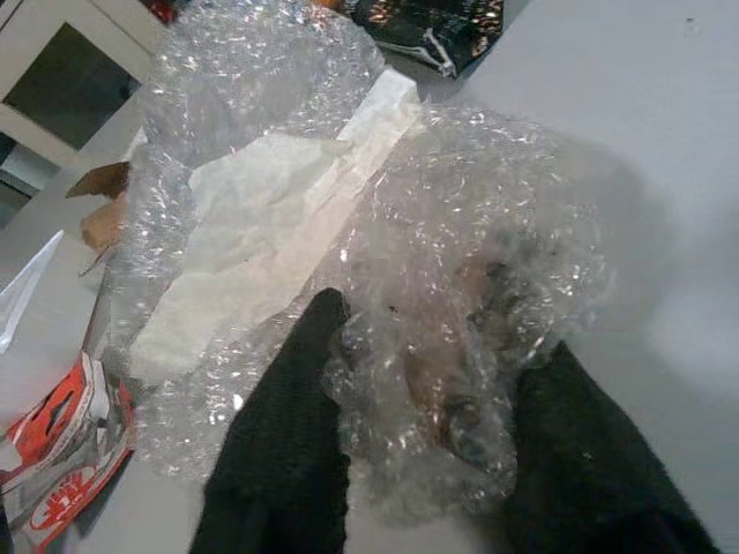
How far is the spot at column 490, row 72 to the white paper strip seen at column 267, row 219? -> 87 mm.
The spot at column 505, row 306 and the spot at column 176, row 239: which one is nearer to the camera? -> The spot at column 505, row 306.
Estimate the distance that separates the spot at column 176, row 239 and the spot at column 505, row 306. -> 121 mm.
Is the white paper strip seen at column 267, row 219 more than 57 mm from where the picture was taken? -> Yes.
Say the depth of the spot at column 490, row 72. -> 154 mm.
does the camera sit more than 60 mm from the spot at column 543, row 31 -> Yes.
Need depth of the spot at column 506, row 214 from the camera. -> 88 mm.
